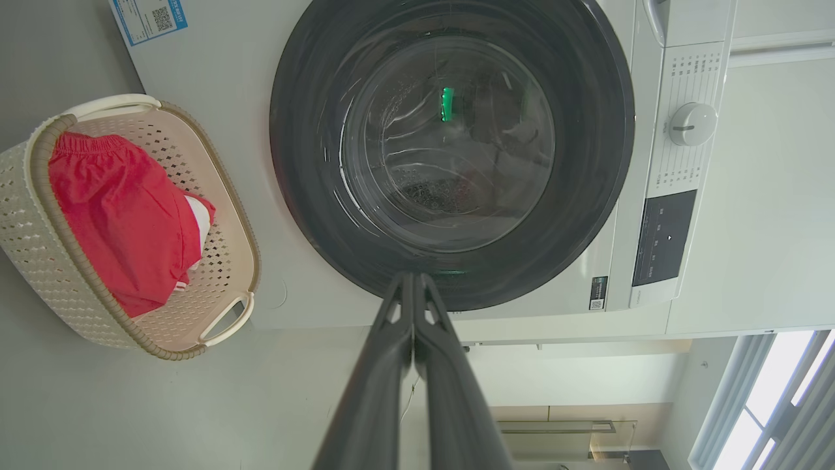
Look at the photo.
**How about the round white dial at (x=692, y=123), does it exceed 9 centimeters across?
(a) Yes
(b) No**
(b) No

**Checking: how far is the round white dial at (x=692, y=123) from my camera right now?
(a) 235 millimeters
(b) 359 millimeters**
(b) 359 millimeters

